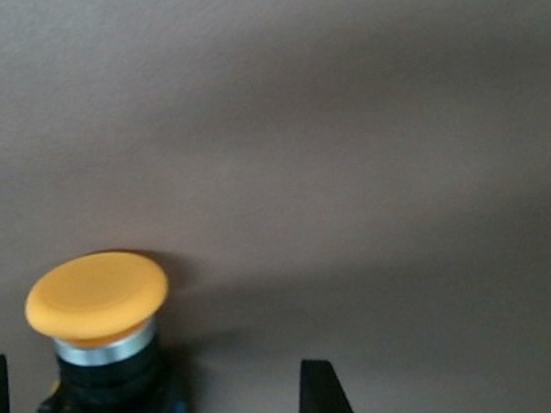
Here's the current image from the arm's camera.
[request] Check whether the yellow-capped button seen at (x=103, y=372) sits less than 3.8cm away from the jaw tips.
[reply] yes
